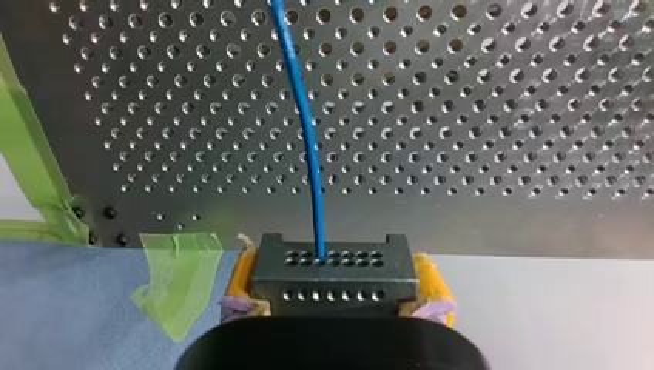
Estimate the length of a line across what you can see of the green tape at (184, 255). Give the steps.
Physical span ≈ 8.8 cm
Edge pixels: (169, 335), (183, 235)
Span in pixels = √((183 − 169)² + (335 − 235)²) = 101 px
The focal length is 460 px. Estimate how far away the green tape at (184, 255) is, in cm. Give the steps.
Distance = focal length × physical span / span in pixels = 460 × 8.8 / 101 = 40.1 cm
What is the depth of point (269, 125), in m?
0.33
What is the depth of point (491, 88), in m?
0.30
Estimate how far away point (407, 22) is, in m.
0.28
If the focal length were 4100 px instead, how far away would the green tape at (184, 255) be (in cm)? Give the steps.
Distance = focal length × physical span / span in pixels = 4100 × 8.8 / 101 = 357.2 cm
